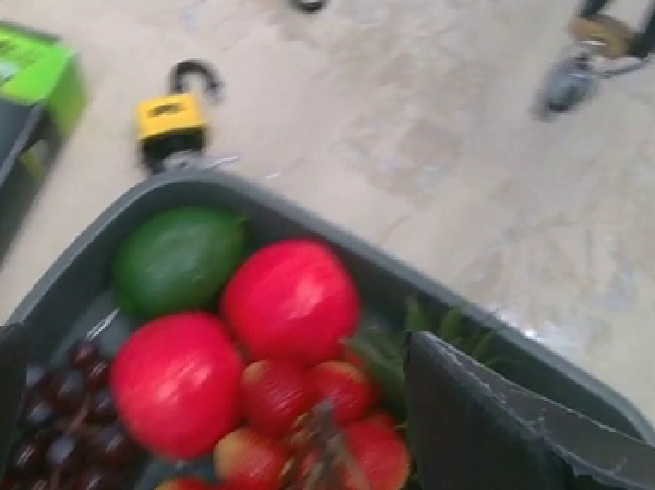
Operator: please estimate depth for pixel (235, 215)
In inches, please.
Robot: 16.2 inches.
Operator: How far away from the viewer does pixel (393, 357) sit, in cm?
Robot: 36.3 centimetres.
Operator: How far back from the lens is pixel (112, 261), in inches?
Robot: 15.4 inches.
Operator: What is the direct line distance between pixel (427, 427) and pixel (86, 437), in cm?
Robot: 26.3 centimetres.
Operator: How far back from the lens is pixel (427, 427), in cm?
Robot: 13.3 centimetres.
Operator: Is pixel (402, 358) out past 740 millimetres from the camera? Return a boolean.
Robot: False
